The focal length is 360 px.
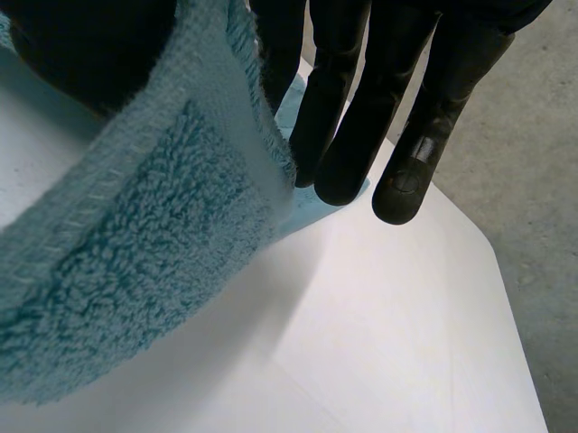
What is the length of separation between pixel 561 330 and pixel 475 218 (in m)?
0.271

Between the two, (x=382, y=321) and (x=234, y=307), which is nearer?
(x=234, y=307)

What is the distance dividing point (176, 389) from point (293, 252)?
115 mm

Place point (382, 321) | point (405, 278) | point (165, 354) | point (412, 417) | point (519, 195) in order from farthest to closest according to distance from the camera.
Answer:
point (519, 195)
point (405, 278)
point (382, 321)
point (412, 417)
point (165, 354)

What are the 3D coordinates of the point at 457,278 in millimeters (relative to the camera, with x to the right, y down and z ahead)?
(191, 72, 395)

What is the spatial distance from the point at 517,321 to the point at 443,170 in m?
0.335

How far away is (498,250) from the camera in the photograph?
0.644m

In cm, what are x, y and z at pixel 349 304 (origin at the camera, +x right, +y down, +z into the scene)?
(4.2, 5.9, 23.2)

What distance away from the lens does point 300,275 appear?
21.9cm

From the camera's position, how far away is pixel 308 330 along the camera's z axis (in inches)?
7.63

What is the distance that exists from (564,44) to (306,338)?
585 millimetres

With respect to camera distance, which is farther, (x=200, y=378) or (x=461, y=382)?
(x=461, y=382)

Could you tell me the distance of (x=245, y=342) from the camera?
16.4cm

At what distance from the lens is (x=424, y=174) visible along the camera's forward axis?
0.370 feet

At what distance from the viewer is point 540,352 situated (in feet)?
2.250

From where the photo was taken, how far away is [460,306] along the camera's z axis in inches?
13.80

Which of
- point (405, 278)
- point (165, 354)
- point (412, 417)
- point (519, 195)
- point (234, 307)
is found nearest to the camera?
point (165, 354)

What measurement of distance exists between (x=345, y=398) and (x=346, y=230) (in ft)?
0.460

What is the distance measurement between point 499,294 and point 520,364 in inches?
4.83

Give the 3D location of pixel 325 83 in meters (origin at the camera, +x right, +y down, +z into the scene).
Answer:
(0.015, -0.049, 0.133)

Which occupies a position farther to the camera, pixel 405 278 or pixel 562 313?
pixel 562 313

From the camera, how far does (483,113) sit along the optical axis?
571 mm

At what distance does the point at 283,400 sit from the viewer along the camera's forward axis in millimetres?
158
